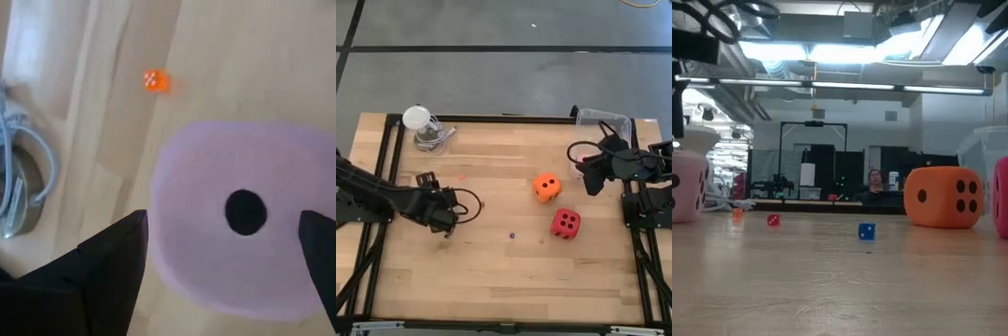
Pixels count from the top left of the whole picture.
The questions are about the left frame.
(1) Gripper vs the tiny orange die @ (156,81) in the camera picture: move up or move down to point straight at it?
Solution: up
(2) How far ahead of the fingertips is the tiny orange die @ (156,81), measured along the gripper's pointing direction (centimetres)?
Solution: 12.8 centimetres
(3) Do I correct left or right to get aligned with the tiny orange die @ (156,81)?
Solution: left
